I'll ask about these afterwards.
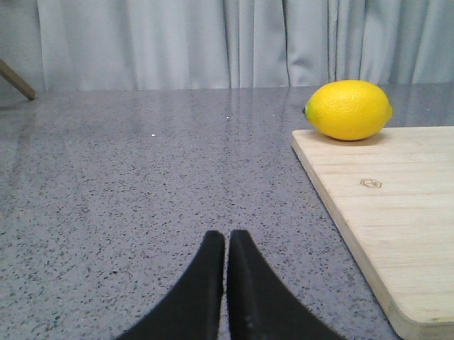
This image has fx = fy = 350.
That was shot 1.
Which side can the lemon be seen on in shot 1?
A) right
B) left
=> A) right
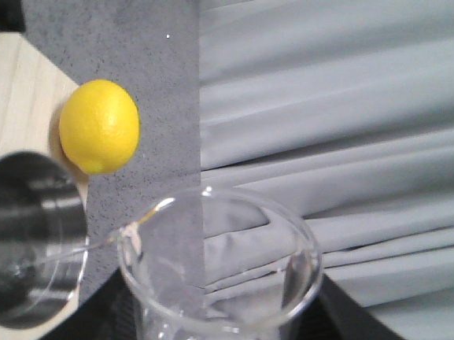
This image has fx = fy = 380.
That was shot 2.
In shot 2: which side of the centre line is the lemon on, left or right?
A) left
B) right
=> A) left
